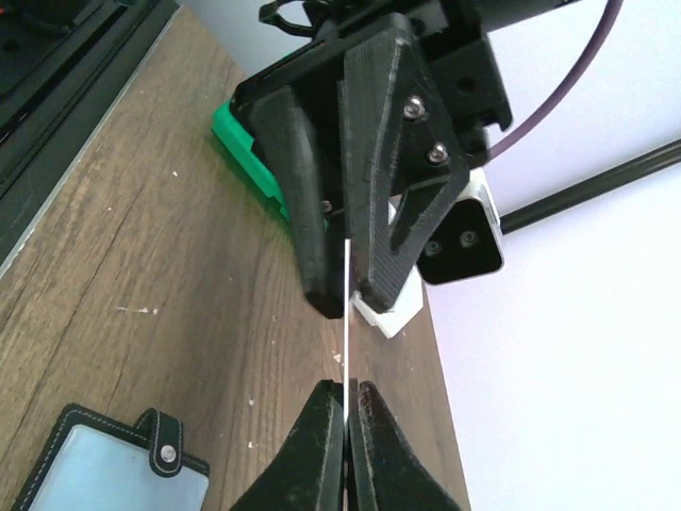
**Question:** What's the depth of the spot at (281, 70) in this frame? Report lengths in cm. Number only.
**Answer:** 15.7

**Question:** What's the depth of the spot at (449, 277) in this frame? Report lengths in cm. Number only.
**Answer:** 21.2

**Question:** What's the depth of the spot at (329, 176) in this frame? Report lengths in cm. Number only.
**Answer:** 15.4

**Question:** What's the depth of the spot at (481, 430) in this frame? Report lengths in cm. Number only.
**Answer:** 70.8

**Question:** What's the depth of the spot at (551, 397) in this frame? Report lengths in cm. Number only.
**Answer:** 66.8

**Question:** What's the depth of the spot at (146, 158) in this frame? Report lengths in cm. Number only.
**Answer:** 35.1

